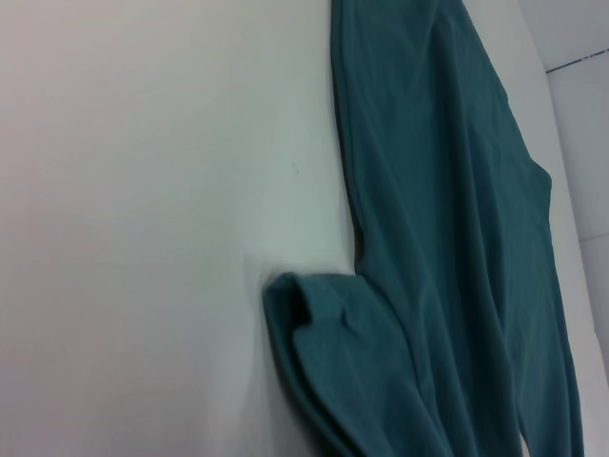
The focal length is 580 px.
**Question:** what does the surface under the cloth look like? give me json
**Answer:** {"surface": "smooth, plain, pale"}

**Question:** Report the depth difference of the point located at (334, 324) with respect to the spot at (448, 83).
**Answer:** -21.4 cm.

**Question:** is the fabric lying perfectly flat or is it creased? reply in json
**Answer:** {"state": "creased"}

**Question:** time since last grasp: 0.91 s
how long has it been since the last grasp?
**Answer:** 0.91 s

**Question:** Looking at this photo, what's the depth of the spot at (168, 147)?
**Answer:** 17.3 cm.

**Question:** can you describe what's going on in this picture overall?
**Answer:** a dark teal piece of fabric lies across a smooth, pale surface, running from the top down to the bottom right. it has a few soft folds, and one bit sticks out toward the middle. some light panels or tiles with dark seams show at the right edge.

